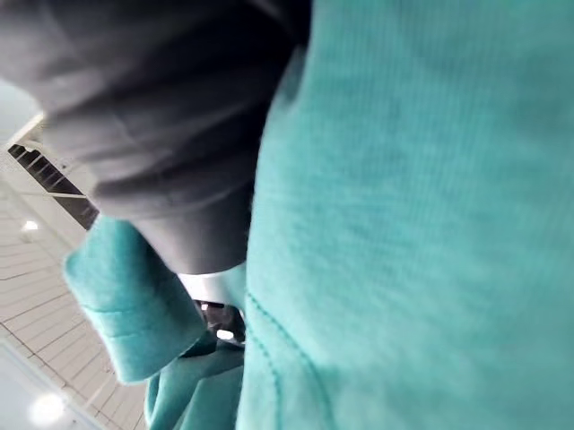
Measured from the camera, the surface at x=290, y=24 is 0.05 m away.
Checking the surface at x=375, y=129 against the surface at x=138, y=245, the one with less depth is the surface at x=375, y=129.
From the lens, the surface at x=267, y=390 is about 0.06 m away.
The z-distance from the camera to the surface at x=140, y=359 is 0.08 m.
